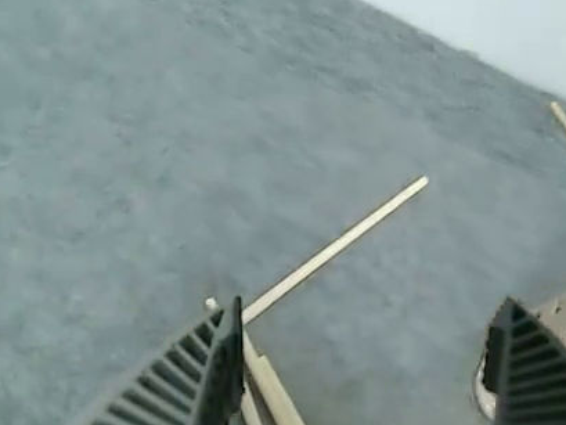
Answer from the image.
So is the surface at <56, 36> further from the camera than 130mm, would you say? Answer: yep
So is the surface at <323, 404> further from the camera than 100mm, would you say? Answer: yep
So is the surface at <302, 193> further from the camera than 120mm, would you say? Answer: yep
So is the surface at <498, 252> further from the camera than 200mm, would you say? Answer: yep
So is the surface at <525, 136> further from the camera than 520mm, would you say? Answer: nope
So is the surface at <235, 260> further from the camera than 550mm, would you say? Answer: nope
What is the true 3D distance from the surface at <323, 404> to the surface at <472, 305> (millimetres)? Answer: approx. 98mm
